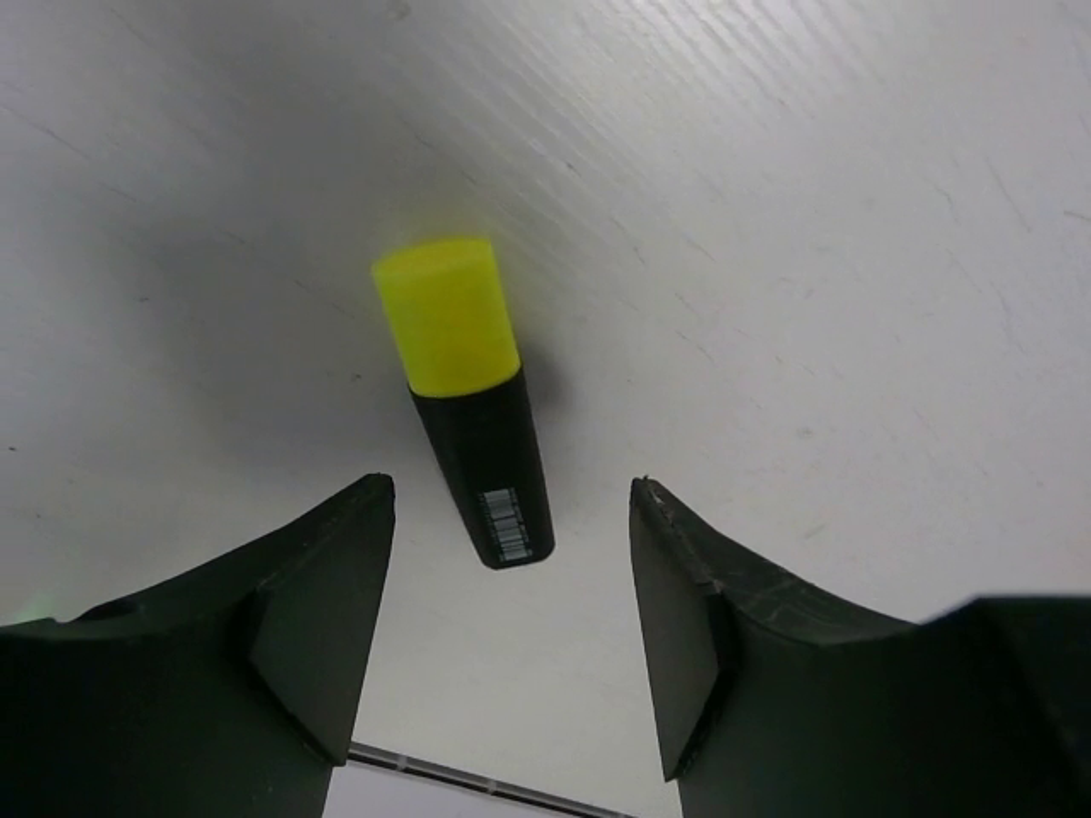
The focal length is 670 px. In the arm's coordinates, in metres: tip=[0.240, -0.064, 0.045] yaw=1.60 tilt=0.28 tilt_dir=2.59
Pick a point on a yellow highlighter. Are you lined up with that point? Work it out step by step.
Yellow highlighter: at (440, 293)
Where the gripper would land: (498, 430)
Gap right in the image: about -0.011 m
Gap up in the image: about 0.037 m
Image right, in the arm's axes = (cos(yaw), sin(yaw)) = (cos(1.60), sin(1.60)) = (-0.029, 1.000)
Image up, in the arm's axes = (-sin(yaw), cos(yaw)) = (-1.000, -0.029)
Move = gap right * image right + gap up * image up = -0.011 * (-0.029, 1.000) + 0.037 * (-1.000, -0.029) = (-0.037, -0.012) m
Goal = tip + move = (0.240, -0.064) + (-0.037, -0.012) = (0.203, -0.076) m
Length of the move = sqrt((-0.037)^2 + (-0.012)^2) = 0.039 m
Lined up (within 0.02 m)? 0.039 >= 0.02, so no
